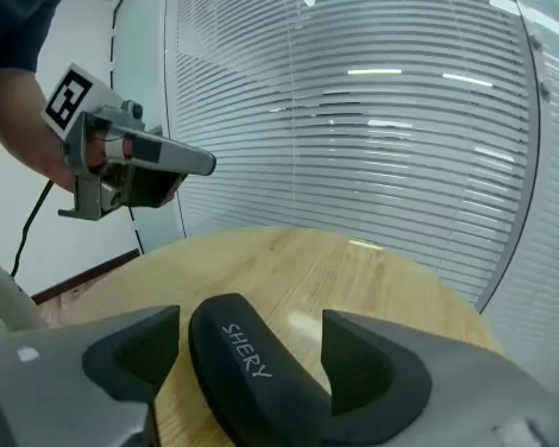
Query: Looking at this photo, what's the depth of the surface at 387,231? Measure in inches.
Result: 15.1 inches.
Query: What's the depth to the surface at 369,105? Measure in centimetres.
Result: 31.7 centimetres.
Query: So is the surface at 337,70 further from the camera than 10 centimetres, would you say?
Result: Yes.
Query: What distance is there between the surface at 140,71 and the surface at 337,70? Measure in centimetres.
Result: 104.2 centimetres.
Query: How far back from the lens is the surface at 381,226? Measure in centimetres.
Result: 38.7 centimetres.
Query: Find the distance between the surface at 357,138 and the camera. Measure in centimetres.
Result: 35.3 centimetres.
